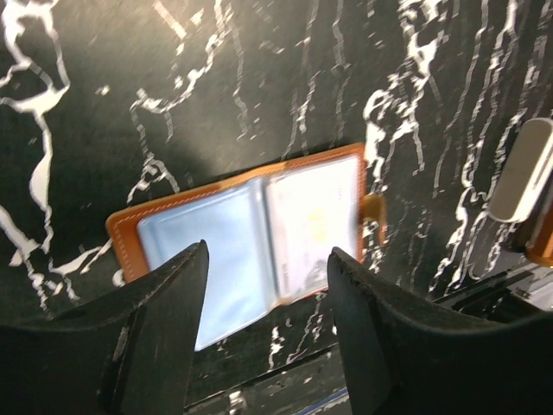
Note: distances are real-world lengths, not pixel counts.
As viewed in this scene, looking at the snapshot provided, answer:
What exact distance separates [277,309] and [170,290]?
16.4 cm

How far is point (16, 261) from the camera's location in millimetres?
148

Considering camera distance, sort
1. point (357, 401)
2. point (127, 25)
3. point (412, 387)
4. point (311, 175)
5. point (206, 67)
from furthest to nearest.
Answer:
point (311, 175) > point (206, 67) > point (127, 25) > point (357, 401) > point (412, 387)

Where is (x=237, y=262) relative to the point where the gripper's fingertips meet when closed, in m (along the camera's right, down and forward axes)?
(-0.018, 0.012, 0.050)

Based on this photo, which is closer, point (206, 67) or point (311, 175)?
point (206, 67)

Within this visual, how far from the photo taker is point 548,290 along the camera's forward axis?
0.591 metres

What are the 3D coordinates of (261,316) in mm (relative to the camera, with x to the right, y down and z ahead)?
(-6, 71, 226)

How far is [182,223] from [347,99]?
125mm

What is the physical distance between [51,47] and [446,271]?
385mm

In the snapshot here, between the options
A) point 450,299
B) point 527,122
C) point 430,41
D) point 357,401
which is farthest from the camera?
point 450,299

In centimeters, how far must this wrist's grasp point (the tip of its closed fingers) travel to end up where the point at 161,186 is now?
6.4

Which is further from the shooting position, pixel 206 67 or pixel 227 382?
pixel 227 382

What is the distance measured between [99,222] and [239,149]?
3.11 inches

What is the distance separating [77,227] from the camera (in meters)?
0.155

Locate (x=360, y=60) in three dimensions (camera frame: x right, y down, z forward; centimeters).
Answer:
(5.5, -9.0, 20.5)

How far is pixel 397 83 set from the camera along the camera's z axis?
226mm

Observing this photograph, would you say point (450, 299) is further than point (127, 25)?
Yes

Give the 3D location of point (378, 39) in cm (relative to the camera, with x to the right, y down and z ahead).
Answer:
(6.6, -10.4, 20.6)

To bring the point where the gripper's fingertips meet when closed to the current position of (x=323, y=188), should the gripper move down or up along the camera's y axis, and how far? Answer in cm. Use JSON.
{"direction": "up", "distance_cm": 3.2}

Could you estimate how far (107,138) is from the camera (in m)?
0.149

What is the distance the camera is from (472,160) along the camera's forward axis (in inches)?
12.24

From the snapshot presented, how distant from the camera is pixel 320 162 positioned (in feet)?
0.664

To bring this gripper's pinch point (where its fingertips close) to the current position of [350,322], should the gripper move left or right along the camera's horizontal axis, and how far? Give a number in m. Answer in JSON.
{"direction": "right", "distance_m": 0.026}

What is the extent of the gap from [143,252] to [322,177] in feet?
0.356

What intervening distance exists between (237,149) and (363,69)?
0.096 m

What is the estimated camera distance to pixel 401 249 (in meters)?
0.302

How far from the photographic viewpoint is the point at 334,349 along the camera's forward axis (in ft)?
1.015
